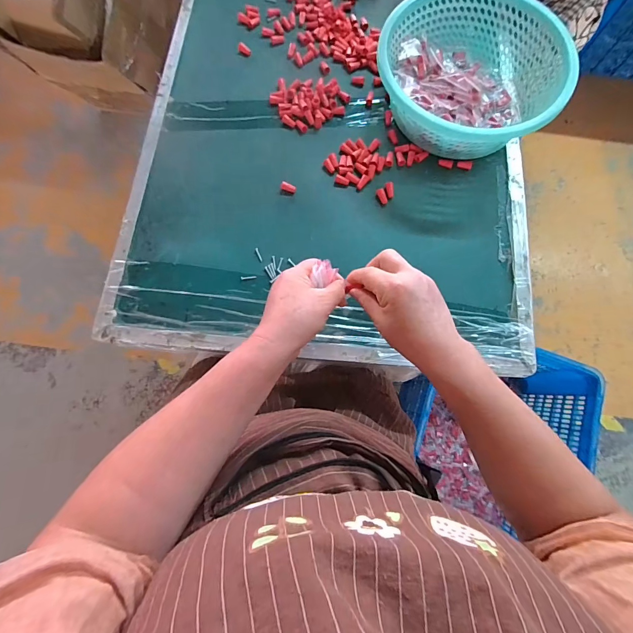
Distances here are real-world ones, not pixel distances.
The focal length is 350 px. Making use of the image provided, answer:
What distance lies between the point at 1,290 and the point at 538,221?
79.64 inches

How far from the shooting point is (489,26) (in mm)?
516

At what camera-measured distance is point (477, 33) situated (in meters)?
0.528

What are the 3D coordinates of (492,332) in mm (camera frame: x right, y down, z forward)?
(244, 21, 469)

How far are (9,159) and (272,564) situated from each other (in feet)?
5.734

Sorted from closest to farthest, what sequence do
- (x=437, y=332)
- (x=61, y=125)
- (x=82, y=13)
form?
(x=437, y=332), (x=82, y=13), (x=61, y=125)

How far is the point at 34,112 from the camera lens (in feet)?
5.434

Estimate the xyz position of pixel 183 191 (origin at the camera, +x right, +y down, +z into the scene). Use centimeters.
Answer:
(-20.6, -19.7, 53.7)

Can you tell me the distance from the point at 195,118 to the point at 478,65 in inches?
19.05

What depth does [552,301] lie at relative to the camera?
49.25 inches

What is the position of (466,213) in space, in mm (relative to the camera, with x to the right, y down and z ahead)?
(234, -161, 517)

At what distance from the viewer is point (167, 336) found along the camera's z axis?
0.485m

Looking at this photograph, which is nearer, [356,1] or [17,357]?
[356,1]

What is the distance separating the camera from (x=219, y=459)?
315mm

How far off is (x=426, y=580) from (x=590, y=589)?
16.3 centimetres

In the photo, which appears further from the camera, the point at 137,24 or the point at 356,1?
the point at 137,24

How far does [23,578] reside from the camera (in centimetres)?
20.7

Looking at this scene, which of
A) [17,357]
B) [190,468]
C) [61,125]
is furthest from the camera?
[61,125]

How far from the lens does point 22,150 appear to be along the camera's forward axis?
1.320 meters

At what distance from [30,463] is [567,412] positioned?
5.291 feet

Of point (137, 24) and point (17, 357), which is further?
point (17, 357)

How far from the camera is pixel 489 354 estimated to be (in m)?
0.463

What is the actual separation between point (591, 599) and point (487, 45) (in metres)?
0.722
